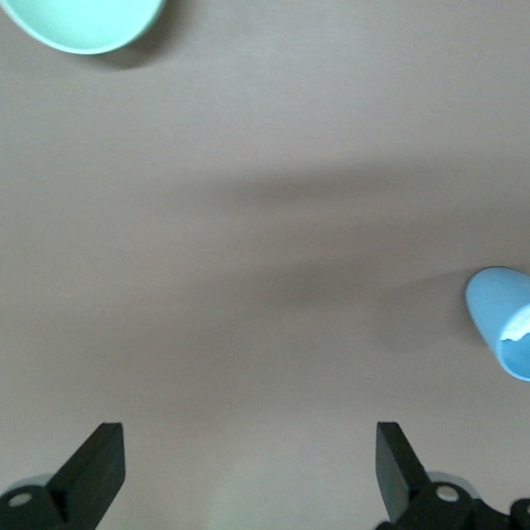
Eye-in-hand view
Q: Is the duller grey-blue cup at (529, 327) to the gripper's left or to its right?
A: Right.
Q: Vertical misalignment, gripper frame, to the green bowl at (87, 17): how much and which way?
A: Up 251 mm.
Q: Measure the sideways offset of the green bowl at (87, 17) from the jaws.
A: Left 145 mm.
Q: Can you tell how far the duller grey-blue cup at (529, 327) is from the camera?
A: Around 410 mm.
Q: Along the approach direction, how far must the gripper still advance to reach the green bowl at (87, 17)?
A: Around 204 mm.
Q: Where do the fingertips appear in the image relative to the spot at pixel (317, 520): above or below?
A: Above.
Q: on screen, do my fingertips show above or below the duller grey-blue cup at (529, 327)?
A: Below.
